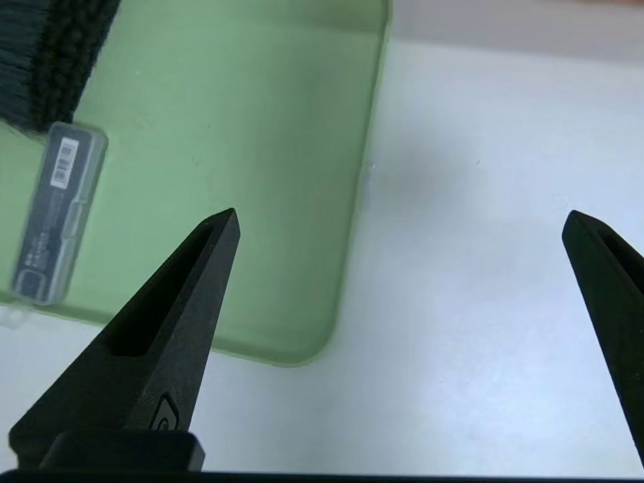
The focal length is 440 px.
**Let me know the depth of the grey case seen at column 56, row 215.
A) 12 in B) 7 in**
A

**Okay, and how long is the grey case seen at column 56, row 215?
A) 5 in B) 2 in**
A

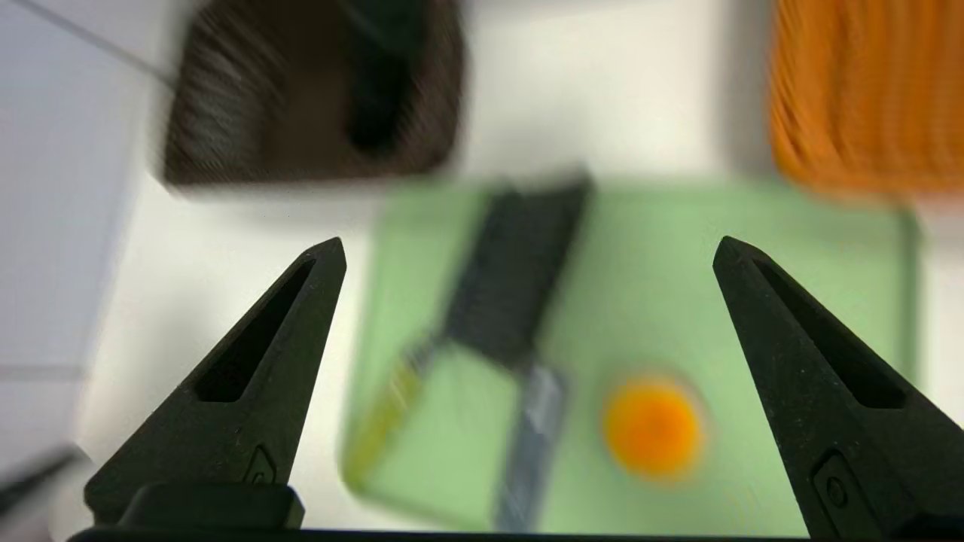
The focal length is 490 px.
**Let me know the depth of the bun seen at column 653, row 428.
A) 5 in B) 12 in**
B

